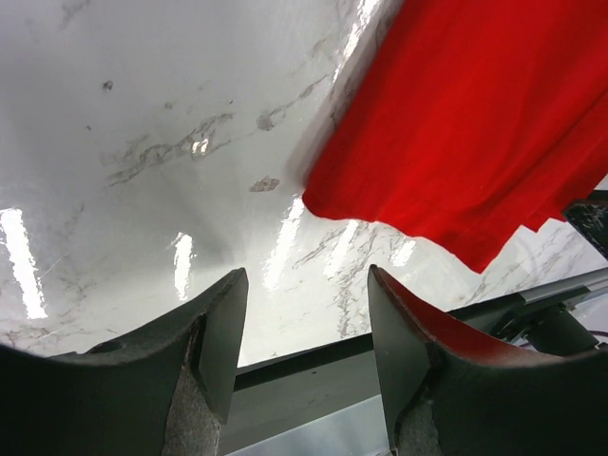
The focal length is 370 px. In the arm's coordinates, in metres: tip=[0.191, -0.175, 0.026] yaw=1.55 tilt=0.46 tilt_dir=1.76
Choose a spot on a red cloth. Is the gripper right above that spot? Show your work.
Red cloth: pixel (471, 132)
Spot straight below the gripper: (284, 241)
Offset right in the picture ≈ 0.086 m
Offset up in the picture ≈ 0.036 m
Picture right, in the arm's axes = (cos(yaw), sin(yaw)) = (cos(1.55), sin(1.55)) = (0.021, 1.000)
Picture up, in the arm's axes = (-sin(yaw), cos(yaw)) = (-1.000, 0.021)
Move = offset right · picture right + offset up · picture up = 0.086 · (0.021, 1.000) + 0.036 · (-1.000, 0.021) = (-0.034, 0.087) m
New position = tip + move = (0.191, -0.175) + (-0.034, 0.087) = (0.157, -0.088) m
Distance to move = √((-0.034)² + 0.087²) = 0.093 m
Lined up (within 0.02 m)? 0.093 ≥ 0.02, so no
